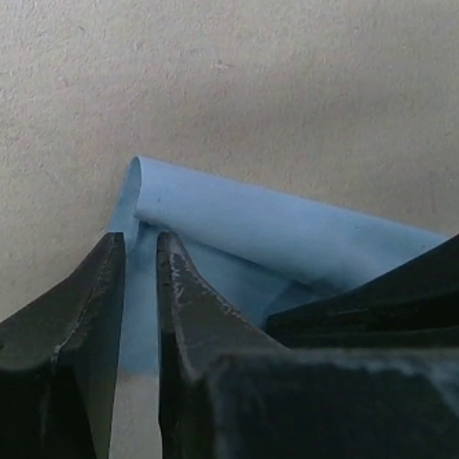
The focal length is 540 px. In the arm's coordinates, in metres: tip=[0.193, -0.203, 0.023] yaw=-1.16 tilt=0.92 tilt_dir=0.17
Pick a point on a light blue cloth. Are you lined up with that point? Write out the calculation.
Light blue cloth: at (278, 252)
Spot straight below the gripper: (136, 242)
Offset right in the picture ≈ 0.042 m
Offset up in the picture ≈ -0.003 m
Picture right, in the arm's axes = (cos(yaw), sin(yaw)) = (cos(-1.16), sin(-1.16)) = (0.399, -0.917)
Picture up, in the arm's axes = (-sin(yaw), cos(yaw)) = (0.917, 0.399)
Move = offset right × picture right + offset up × picture up = 0.042 × (0.399, -0.917) + (-0.003) × (0.917, 0.399) = (0.014, -0.040) m
Goal = tip + move = (0.193, -0.203) + (0.014, -0.040) = (0.207, -0.243) m
Distance to move = √(0.014² + (-0.040)²) = 0.042 m
Lined up (within 0.02 m)? 0.042 ≥ 0.02, so no
